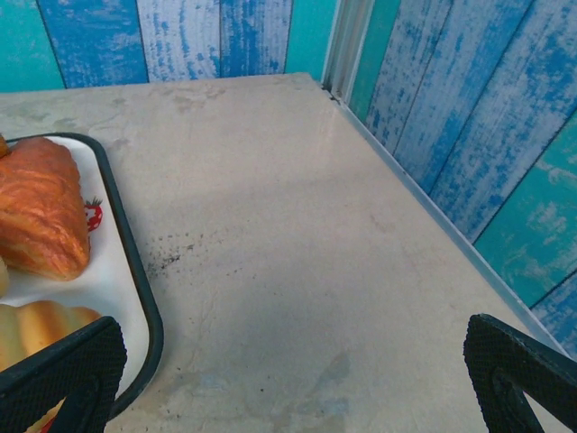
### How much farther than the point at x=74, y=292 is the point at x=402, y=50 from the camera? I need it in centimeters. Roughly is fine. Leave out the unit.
19

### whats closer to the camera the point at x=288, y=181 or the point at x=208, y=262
point at x=208, y=262

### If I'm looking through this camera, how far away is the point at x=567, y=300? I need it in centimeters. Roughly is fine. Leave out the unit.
29

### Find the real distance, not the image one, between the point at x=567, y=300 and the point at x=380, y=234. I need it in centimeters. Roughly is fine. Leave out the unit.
16

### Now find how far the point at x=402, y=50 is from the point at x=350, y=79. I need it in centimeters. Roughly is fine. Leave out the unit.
11

